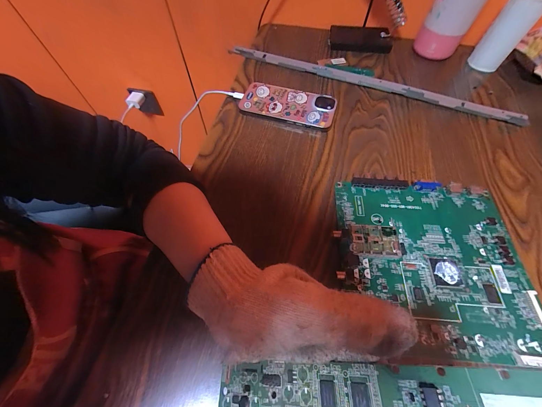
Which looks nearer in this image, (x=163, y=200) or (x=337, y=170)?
(x=163, y=200)

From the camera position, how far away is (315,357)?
0.448 ft

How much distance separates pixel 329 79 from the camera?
394 mm

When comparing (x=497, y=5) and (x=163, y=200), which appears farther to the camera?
(x=497, y=5)

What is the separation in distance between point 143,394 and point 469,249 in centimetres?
34.8

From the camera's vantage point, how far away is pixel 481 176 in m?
0.296

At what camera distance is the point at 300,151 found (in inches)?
12.72

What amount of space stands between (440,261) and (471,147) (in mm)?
186

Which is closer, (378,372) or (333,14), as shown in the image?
(378,372)

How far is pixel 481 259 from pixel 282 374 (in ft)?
0.797

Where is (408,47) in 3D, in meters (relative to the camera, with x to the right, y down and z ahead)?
(0.263, -0.298, 0.444)

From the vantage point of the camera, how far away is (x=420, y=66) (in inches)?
16.64

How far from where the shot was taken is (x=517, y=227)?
10.47 inches

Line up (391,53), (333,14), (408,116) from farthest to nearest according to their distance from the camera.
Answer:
(333,14) > (391,53) > (408,116)

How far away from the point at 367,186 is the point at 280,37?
0.383m

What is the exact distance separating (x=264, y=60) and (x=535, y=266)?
1.612 ft

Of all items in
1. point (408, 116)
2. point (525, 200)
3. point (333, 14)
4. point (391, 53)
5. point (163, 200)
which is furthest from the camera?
point (333, 14)

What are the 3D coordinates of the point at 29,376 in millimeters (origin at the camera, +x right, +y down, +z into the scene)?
(-239, 171, 229)

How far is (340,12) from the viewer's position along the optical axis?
496 millimetres

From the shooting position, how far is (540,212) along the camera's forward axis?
0.899 feet

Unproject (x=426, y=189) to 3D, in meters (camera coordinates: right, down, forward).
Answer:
(0.190, -0.017, 0.283)

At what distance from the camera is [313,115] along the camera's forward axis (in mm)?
345

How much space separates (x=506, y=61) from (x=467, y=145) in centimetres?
24.2
